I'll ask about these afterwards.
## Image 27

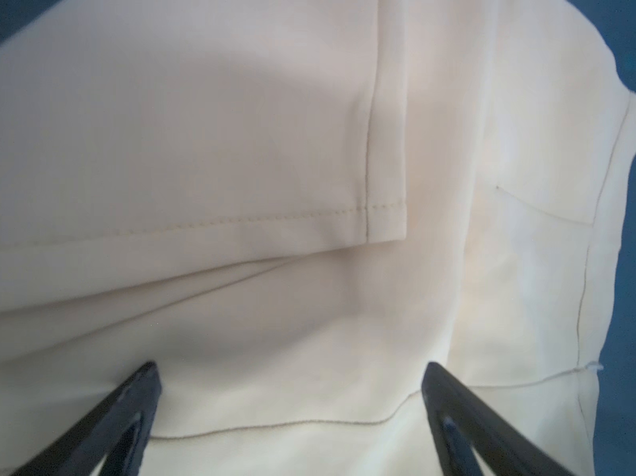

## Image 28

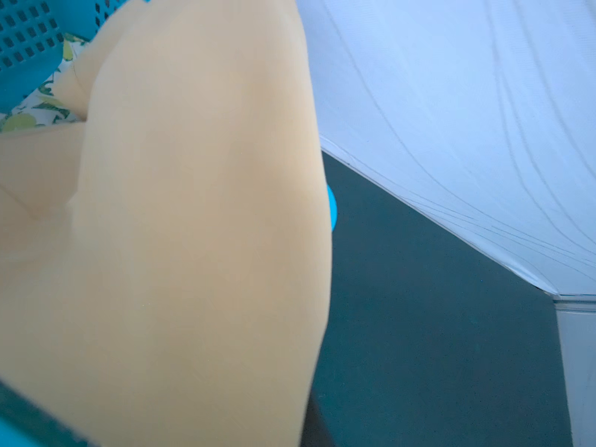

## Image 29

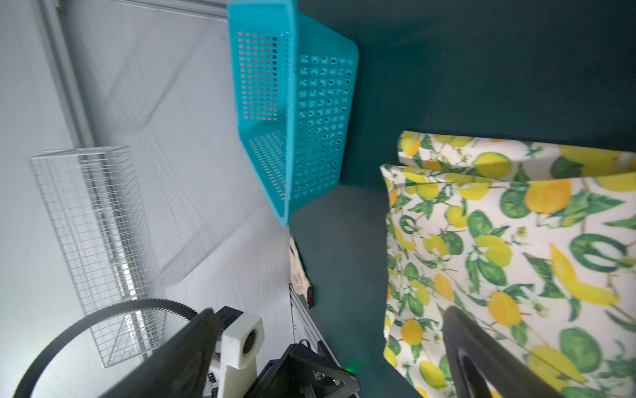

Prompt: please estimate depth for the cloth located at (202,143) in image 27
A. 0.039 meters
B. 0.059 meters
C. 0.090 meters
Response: C.

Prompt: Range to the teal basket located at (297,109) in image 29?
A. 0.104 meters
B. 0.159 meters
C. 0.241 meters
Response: C.

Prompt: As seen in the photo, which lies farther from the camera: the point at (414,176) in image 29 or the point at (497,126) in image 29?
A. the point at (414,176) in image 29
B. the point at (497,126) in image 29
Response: A.

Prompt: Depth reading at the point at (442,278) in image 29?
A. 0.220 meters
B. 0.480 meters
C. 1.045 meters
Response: A.

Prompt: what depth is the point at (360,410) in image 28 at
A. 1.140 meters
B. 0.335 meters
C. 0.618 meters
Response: B.

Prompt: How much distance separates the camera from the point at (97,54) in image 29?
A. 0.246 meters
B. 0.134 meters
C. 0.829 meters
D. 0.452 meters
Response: D.

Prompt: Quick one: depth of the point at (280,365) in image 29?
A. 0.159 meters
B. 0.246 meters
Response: B.

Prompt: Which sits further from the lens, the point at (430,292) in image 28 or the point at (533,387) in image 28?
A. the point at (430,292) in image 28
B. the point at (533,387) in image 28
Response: B.

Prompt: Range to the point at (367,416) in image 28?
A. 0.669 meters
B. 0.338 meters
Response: B.

